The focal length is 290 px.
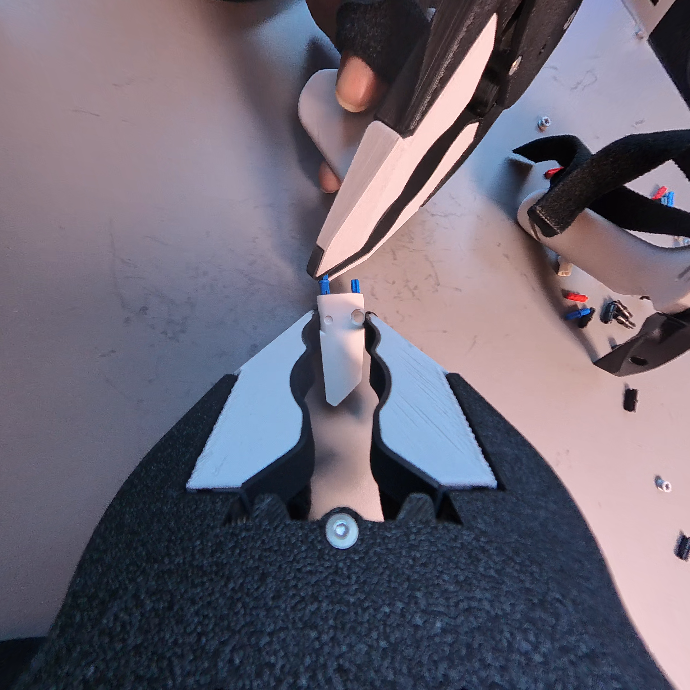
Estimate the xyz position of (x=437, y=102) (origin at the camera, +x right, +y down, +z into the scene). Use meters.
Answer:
(0.030, -0.080, 0.095)

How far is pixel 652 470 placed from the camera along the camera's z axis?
7.89 inches

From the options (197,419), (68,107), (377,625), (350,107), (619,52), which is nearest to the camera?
(377,625)

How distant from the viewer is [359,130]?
11.5 centimetres

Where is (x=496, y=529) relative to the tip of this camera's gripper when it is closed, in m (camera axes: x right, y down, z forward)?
(0.029, 0.050, -0.097)

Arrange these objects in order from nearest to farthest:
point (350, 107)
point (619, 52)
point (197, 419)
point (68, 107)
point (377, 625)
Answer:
point (377, 625) < point (197, 419) < point (350, 107) < point (68, 107) < point (619, 52)

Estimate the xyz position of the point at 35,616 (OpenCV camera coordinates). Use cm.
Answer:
(-12.1, 10.6, 11.3)

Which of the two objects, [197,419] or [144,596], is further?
[197,419]

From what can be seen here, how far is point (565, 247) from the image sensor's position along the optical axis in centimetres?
17.9

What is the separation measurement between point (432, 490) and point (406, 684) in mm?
31

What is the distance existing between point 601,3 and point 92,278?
1.441ft

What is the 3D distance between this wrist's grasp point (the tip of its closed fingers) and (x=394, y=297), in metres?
0.035

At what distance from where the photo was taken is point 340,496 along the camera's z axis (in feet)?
0.483

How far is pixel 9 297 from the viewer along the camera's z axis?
0.403ft

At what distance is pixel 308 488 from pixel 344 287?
10.6 centimetres

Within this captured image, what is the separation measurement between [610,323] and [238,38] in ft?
0.966

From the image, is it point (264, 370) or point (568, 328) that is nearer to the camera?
point (264, 370)

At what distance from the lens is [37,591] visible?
0.114 m

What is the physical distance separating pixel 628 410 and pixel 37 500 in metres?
0.331

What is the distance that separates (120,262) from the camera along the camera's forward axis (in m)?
0.135

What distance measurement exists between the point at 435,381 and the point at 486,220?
15.1 cm

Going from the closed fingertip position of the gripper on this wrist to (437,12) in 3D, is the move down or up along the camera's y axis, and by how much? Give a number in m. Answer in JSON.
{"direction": "up", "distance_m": 0.079}

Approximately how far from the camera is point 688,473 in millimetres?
208

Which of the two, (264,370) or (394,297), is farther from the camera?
(394,297)

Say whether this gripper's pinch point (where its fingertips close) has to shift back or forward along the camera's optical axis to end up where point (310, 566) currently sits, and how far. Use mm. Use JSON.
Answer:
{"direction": "back", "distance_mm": 106}

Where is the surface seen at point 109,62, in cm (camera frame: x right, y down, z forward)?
(-11.7, -14.0, 14.4)

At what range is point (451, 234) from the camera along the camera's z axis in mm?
183
